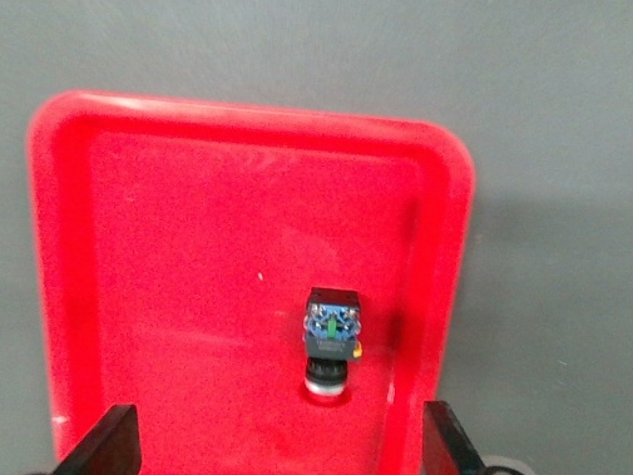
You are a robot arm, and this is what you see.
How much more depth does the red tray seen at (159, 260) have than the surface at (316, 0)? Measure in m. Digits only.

0.045

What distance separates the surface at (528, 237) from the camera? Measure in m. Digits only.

0.324

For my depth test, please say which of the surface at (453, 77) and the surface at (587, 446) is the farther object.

surface at (587, 446)

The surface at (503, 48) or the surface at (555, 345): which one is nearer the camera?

surface at (503, 48)

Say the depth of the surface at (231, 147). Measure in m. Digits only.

0.312

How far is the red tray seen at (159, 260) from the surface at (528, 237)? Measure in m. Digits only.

0.250

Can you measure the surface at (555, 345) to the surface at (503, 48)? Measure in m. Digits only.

0.207

